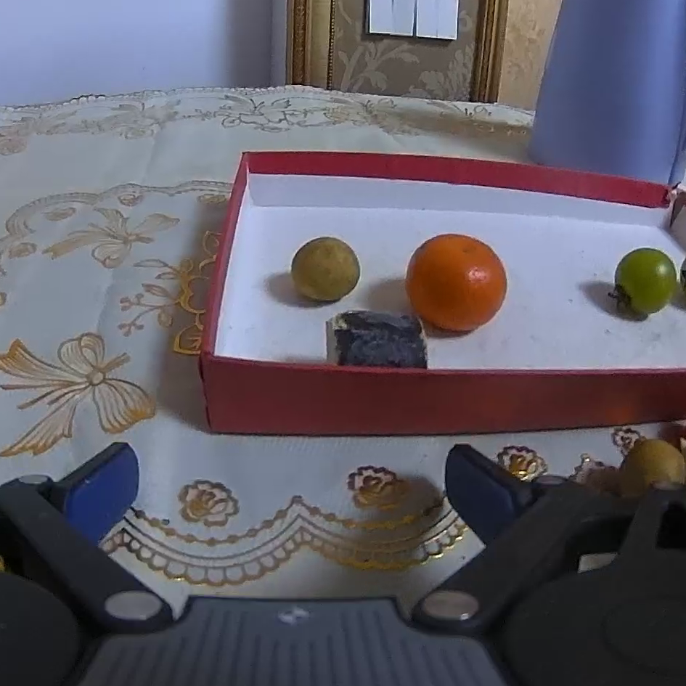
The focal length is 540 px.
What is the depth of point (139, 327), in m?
0.218
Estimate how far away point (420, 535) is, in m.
0.146
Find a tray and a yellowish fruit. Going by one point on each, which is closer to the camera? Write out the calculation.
Tray: pixel (520, 382), depth ≈ 15.7 cm
Yellowish fruit: pixel (327, 271), depth ≈ 22.4 cm
Compare the depths: 15.7 < 22.4
Closer to the camera: tray
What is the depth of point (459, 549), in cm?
14.1
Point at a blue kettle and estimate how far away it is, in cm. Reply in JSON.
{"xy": [617, 107], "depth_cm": 34.7}
